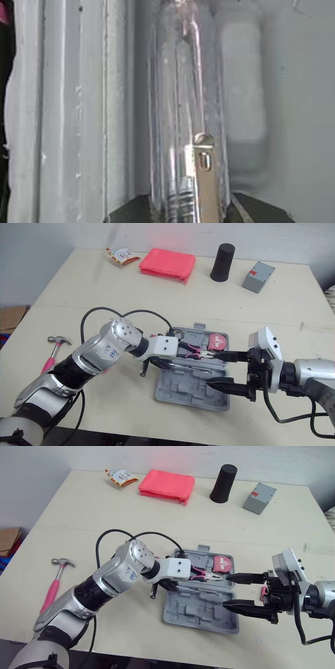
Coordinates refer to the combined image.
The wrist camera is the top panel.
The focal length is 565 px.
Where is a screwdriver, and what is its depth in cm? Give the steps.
Location: (179, 43)
Endpoints: (151, 74), (221, 73)
Span in pixels = sqrt((221 - 151)**2 + (74 - 73)**2) = 70 px
Actual span ~ 1.3 cm
Depth = focal length * actual span / span in pixels = 565 * 1.3 / 70 = 10.5 cm
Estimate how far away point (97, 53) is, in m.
0.105
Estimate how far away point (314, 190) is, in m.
0.109
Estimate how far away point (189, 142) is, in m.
0.101
